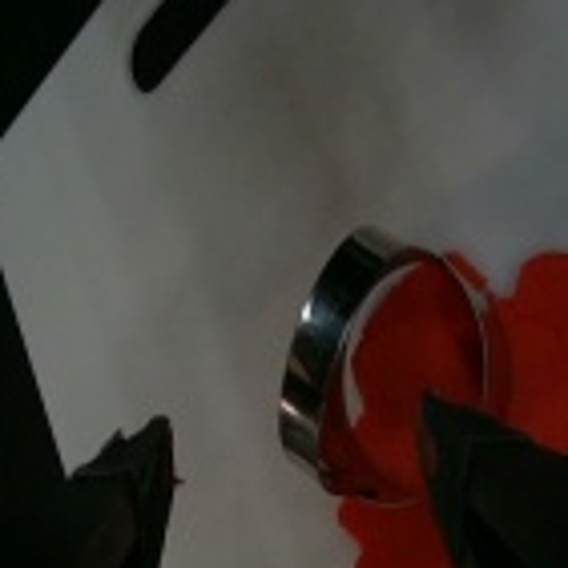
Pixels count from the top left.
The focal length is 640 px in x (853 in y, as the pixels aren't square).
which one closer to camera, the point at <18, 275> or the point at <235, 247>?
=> That would be the point at <235, 247>.
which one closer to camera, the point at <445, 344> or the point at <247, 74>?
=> That would be the point at <445, 344>.
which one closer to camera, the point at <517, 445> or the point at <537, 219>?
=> That would be the point at <517, 445>.
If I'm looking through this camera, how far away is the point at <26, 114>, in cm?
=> 30.7 centimeters.
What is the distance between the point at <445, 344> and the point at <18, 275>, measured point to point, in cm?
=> Somewhere around 20.4 centimeters.
